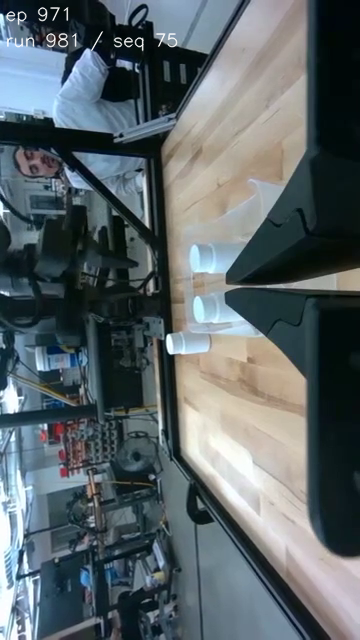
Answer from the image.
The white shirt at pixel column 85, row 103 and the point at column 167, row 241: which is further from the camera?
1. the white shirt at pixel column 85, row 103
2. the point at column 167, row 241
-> 1. the white shirt at pixel column 85, row 103
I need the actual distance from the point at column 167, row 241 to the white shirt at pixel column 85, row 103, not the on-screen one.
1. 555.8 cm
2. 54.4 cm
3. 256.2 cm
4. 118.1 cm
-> 2. 54.4 cm
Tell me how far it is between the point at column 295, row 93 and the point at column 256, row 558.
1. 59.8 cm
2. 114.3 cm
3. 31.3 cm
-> 1. 59.8 cm
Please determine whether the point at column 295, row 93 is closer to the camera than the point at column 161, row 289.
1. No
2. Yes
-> 2. Yes
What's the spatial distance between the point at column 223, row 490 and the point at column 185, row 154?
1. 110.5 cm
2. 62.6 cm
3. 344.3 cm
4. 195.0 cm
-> 2. 62.6 cm
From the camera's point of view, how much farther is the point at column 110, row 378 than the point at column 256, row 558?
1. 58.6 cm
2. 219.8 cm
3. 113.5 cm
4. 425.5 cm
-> 1. 58.6 cm
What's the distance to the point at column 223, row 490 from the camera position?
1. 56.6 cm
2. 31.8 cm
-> 1. 56.6 cm
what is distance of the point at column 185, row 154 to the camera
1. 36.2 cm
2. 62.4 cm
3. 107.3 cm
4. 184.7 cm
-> 2. 62.4 cm
